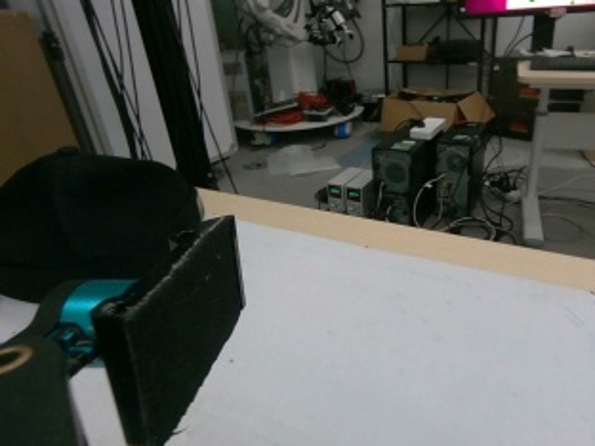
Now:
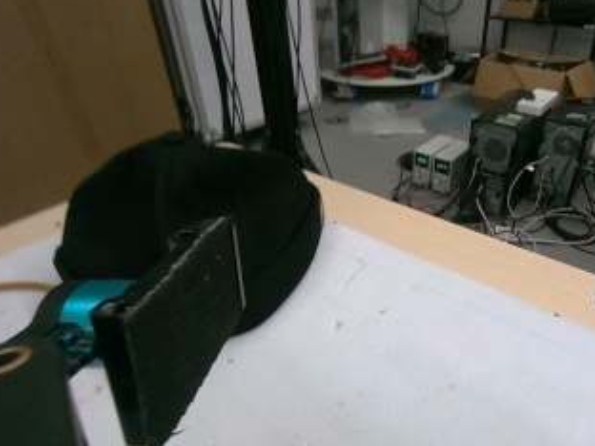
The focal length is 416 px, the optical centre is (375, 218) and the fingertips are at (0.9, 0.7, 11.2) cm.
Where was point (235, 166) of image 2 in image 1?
[121, 171]
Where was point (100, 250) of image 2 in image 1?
[12, 240]
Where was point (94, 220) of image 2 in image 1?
[6, 221]
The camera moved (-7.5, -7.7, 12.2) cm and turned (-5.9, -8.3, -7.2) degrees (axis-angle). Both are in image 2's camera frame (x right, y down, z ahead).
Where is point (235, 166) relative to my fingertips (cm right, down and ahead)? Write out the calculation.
Match in image 1: (121, 171)
Lens distortion: small
Corrected for the turn = (121, 171) rotated by (5.9, 8.3, 7.2) degrees = (203, 106)
Disparity in y = 106 - 166 = -60 px
Pixels from centre = 106 - 218 = -112 px
Depth = (focal length × move down - pixels from centre × move ahead) / disparity = (416 × (-7.7) - (-112) × 12.2) / (-60) = (-3203.2 - (-1366.4)) / (-60) = -1836.8 / (-60) = 30.6 cm
Right of the camera = (x - centre x) × depth / focal length = (235 - 375) × 30.6 / 416 = -10.3 cm
Down from the camera = (y - centre y) × depth / focal length = (166 - 218) × 30.6 / 416 = -3.8 cm
Offset = (right, down, depth) - fingertips = (-10.3, -3.8, 30.6) - (0.9, 0.7, 11.2) = (-11.2, -4.5, 19.4) cm
Between the fingers? no
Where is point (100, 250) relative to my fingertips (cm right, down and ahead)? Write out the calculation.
Match in image 1: (12, 240)
Lens distortion: small
Corrected for the turn = (12, 240) rotated by (5.9, 8.3, 7.2) degrees = (108, 159)
Disparity in y = 159 - 250 = -91 px
Pixels from centre = 159 - 218 = -59 px
Depth = (focal length × move down - pixels from centre × move ahead) / disparity = (416 × (-7.7) - (-59) × 12.2) / (-91) = (-3203.2 - (-719.8)) / (-91) = -2483.4 / (-91) = 27.3 cm
Right of the camera ≈ -18.3 cm
Down from the camera ≈ 2.1 cm
Offset = (right, down, depth) - fingertips = (-18.3, 2.1, 27.3) - (0.9, 0.7, 11.2) = (-19.2, 1.4, 16.1) cm
Between the fingers? no
